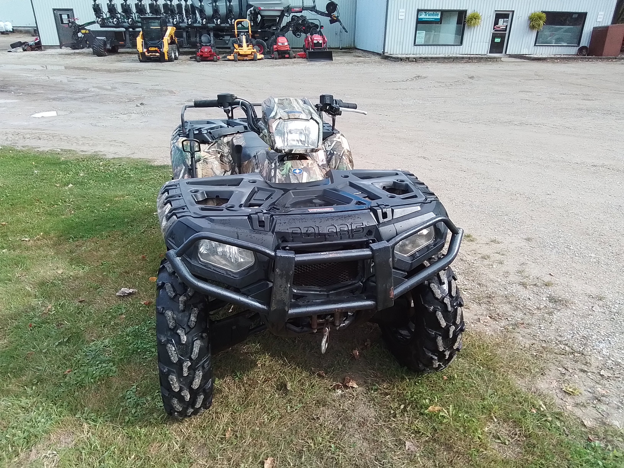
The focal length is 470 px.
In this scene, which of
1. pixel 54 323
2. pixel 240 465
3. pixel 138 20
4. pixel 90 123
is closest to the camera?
pixel 240 465

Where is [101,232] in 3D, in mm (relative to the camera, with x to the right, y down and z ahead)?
(-2173, -19, 4832)

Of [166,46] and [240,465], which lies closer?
[240,465]

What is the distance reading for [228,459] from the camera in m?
2.35

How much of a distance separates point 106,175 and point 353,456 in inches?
224

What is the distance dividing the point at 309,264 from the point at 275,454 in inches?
40.9

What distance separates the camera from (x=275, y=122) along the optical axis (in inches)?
111

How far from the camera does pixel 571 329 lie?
330 cm

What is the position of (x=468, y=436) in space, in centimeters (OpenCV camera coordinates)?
(82, 106, 244)

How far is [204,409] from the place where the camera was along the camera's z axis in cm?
255

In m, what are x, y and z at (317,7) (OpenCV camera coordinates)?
(0.32, -13.21, 27.27)

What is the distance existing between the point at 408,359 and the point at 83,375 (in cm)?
199

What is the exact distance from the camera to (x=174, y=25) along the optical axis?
23.7m

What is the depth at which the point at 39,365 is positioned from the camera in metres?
2.93

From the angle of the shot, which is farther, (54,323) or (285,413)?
(54,323)

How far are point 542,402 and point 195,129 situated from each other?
3.33m

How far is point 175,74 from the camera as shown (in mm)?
16547

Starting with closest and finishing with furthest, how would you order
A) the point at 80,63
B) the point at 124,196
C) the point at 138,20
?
the point at 124,196 < the point at 80,63 < the point at 138,20

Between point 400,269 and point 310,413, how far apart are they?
987mm

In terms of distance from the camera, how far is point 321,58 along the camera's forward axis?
21469 mm

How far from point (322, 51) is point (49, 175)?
1740cm

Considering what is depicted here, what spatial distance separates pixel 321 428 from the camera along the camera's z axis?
8.24ft

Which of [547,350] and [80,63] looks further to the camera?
[80,63]
